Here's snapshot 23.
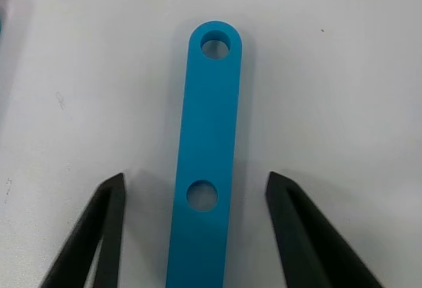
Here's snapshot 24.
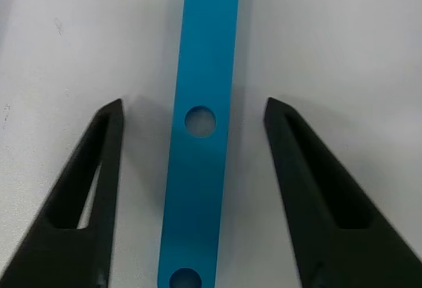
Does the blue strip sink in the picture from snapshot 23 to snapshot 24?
no

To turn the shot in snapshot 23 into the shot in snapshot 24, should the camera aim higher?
no

